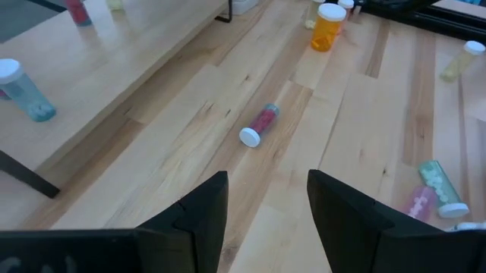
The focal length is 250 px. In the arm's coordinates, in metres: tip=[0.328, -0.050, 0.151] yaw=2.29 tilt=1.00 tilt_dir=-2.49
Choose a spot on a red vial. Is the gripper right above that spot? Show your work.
Red vial: pixel (259, 127)
Going straight down, the gripper lands at: (239, 257)
Gap right in the picture ≈ 0.021 m
Gap up in the picture ≈ 0.147 m
Picture right, in the arm's axes = (cos(yaw), sin(yaw)) = (cos(2.29), sin(2.29)) = (-0.659, 0.752)
Picture up, in the arm's axes = (-sin(yaw), cos(yaw)) = (-0.752, -0.659)
Move = gap right × picture right + gap up × picture up = 0.021 × (-0.659, 0.752) + 0.147 × (-0.752, -0.659) = (-0.124, -0.081) m
Goal = tip + move = (0.328, -0.050) + (-0.124, -0.081) = (0.204, -0.131) m
Distance to move = √((-0.124)² + (-0.081)²) = 0.148 m
Lined up (within 0.02 m)? 0.148 ≥ 0.02, so no
